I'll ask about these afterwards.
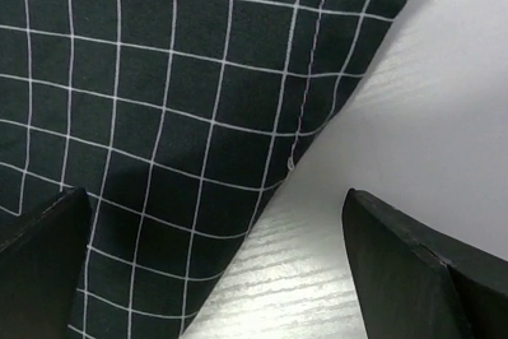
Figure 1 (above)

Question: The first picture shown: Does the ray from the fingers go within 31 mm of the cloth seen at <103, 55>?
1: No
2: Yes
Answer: 1

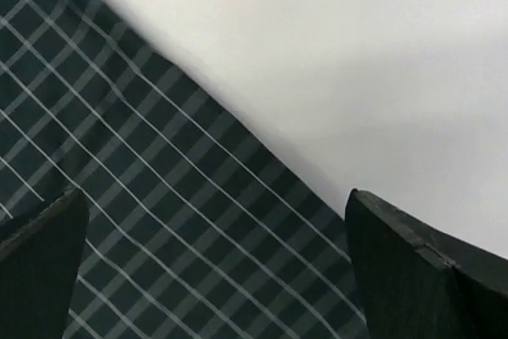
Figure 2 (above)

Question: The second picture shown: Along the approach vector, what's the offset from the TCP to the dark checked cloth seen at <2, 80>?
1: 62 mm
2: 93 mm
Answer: 2

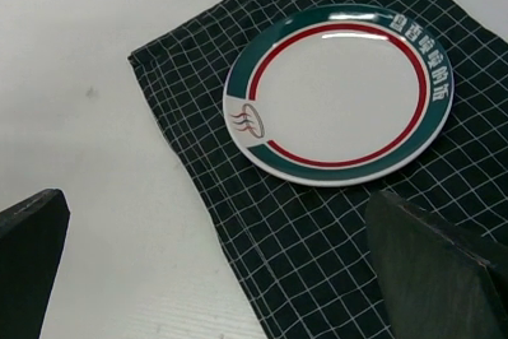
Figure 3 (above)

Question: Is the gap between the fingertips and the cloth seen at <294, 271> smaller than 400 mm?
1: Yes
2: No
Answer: 1

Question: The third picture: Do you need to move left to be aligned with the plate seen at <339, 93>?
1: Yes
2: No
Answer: 2

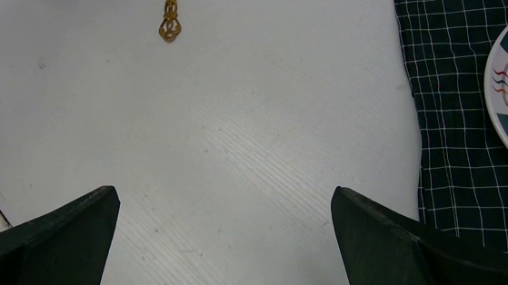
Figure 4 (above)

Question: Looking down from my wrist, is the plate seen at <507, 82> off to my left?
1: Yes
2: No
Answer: 2

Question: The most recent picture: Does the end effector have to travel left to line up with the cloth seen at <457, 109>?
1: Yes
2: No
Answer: 2

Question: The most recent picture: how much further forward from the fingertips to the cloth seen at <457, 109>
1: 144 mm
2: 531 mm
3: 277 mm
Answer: 1

